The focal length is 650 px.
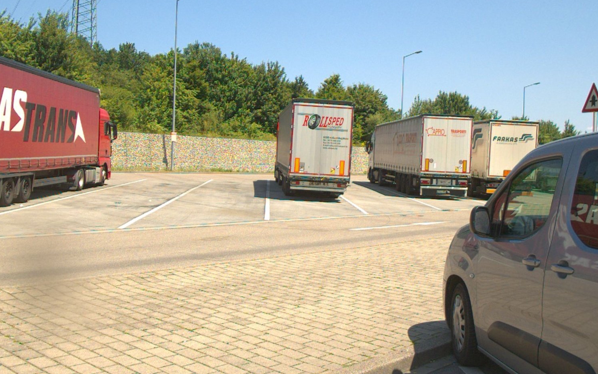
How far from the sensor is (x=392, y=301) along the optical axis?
281 inches

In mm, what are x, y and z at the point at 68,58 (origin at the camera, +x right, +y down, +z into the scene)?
(-15854, -8403, 44039)

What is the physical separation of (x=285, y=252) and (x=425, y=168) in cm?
2193

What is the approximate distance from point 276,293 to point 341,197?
22858mm

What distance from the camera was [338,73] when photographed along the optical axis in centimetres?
6983

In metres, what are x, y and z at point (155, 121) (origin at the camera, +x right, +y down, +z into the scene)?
(-11.08, -4.80, 49.83)

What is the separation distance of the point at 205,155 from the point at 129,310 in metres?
45.0

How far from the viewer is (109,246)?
1180cm

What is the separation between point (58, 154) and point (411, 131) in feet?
61.4

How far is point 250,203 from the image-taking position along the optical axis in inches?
955

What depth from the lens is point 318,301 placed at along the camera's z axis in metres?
6.92

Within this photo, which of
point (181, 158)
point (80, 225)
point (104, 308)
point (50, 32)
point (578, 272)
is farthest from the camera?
point (181, 158)

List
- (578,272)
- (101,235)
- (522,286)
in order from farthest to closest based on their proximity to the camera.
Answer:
(101,235)
(522,286)
(578,272)

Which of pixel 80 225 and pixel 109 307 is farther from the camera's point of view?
pixel 80 225

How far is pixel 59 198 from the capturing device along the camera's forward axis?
881 inches

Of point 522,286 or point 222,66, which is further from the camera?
point 222,66

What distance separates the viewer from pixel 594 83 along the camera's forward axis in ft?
55.5

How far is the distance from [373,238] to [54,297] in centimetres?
842

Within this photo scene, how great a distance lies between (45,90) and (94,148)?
249 inches

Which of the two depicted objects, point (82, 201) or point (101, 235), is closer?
point (101, 235)

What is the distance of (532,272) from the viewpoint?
4.08 m

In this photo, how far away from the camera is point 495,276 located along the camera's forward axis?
4692 millimetres

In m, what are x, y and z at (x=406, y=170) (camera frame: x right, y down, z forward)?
(5.82, -0.84, 35.52)
